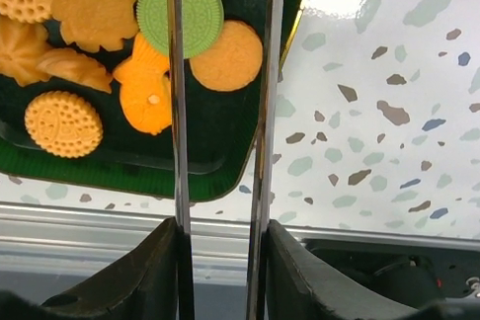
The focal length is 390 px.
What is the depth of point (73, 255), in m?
0.35
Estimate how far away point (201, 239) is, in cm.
35.0
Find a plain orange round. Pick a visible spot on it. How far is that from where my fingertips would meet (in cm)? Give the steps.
Where the fingertips would meet: pixel (222, 228), depth ≈ 14.9 cm
Plain orange round: pixel (228, 55), depth ≈ 22.2 cm
Forward = object depth − fingertip depth = 22.2 − 14.9 = 7.3 cm
Right of the fingertips ≈ 0.3 cm
Down from the fingertips ≈ -9.0 cm
Distance = √(forward² + right² + down²) = √(7.3² + 0.3² + (-9.0)²) = 11.6 cm
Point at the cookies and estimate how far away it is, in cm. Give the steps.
Pixel: (95, 13)
Edge pixels: (52, 15), (133, 11)
Apparent size = √((133 − 52)² + (15 − 11)²) = 81 px
True size ≈ 4.0 cm
Distance from the camera = focal length × true size ÷ apparent size = 390 × 4.0 ÷ 81 = 19.3 cm
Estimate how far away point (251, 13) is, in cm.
21.5
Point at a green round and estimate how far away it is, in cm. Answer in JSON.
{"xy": [154, 2], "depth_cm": 19.7}
